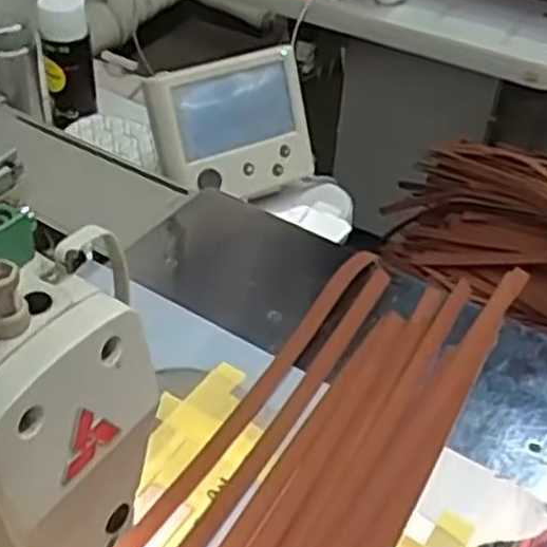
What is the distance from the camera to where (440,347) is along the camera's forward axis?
73.1 centimetres

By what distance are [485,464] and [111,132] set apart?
702 millimetres

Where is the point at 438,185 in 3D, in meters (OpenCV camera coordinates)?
(0.264, -0.141, 1.335)

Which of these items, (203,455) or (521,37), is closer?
(203,455)

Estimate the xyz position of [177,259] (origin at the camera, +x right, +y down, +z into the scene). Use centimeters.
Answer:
(-9.0, -1.4, 78.7)

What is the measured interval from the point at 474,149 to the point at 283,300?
0.69 meters

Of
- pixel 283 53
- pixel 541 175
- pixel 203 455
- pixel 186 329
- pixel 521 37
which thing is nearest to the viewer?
pixel 203 455

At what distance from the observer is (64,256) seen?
15.49 inches

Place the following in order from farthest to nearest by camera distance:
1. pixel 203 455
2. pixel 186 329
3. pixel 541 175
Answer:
pixel 541 175 > pixel 186 329 > pixel 203 455

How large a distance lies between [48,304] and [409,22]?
136.3cm

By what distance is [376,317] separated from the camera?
766 mm

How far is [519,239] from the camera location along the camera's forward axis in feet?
4.11

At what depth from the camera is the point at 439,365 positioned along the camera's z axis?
0.72 metres

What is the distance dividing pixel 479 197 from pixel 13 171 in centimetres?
74.1

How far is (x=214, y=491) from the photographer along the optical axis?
0.61 m

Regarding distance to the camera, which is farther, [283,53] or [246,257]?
[283,53]

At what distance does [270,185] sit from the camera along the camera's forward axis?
3.429 ft

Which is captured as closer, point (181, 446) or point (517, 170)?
point (181, 446)

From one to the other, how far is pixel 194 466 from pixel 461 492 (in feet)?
0.65

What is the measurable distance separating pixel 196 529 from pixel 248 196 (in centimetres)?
53.1

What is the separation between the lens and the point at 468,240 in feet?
4.22

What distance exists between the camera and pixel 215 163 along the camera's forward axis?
1.00m

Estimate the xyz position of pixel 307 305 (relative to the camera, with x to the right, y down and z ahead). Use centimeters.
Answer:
(3.2, 3.0, 78.1)
